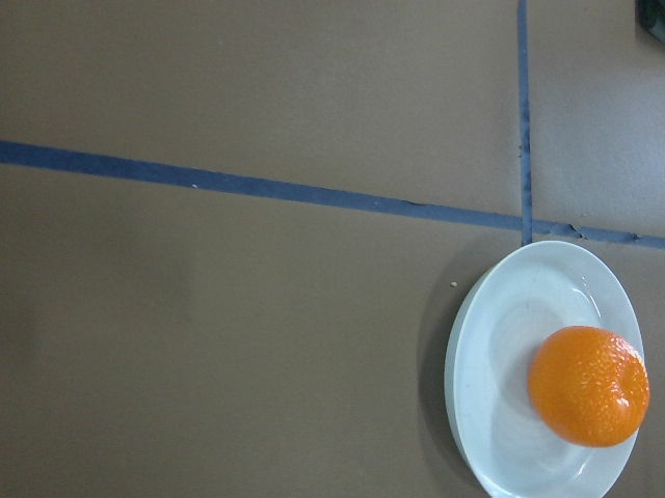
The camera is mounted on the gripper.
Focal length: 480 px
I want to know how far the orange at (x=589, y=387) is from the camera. The camera sees the orange at (x=589, y=387) at a depth of 30.9 centimetres.
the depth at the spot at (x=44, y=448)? Relative to the camera, the spot at (x=44, y=448) sits at a depth of 21.2 centimetres.
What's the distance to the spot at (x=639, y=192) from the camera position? The spot at (x=639, y=192) has a depth from the camera of 41.6 centimetres.
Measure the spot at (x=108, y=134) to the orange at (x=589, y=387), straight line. From the spot at (x=108, y=134) to the orange at (x=589, y=387) it is 31.7 centimetres.
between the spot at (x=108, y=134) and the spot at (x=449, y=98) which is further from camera Measured from the camera, the farther of the spot at (x=108, y=134) and the spot at (x=449, y=98) is the spot at (x=449, y=98).
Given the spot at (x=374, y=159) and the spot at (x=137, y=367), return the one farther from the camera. When the spot at (x=374, y=159) and the spot at (x=137, y=367) are compared by camera distance, the farther is the spot at (x=374, y=159).
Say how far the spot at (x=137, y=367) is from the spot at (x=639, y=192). Measured point to point, the spot at (x=137, y=367) and the spot at (x=639, y=192) are 41.6 centimetres apart.
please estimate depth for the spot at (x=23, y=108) The spot at (x=23, y=108) sits 21.8 centimetres from the camera.
